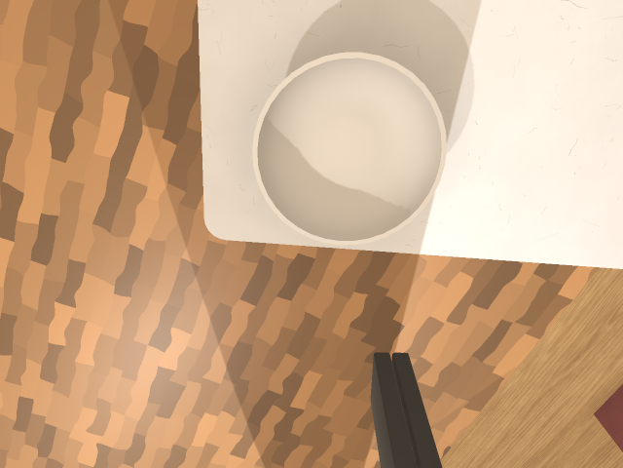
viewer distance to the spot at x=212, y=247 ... 0.311 m
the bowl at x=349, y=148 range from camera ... 0.276 m
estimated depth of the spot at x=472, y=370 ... 0.356 m
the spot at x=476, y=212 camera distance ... 0.298 m
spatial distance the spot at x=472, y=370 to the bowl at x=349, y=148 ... 0.221 m
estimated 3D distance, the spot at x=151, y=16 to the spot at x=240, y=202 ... 0.126 m
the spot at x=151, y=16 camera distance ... 0.250 m
